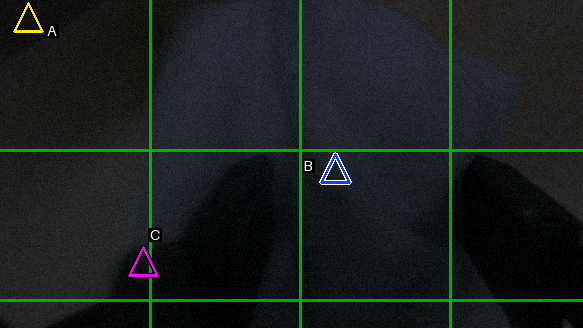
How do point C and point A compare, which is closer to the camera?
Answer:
Point C.
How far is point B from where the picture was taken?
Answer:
3.5 in.
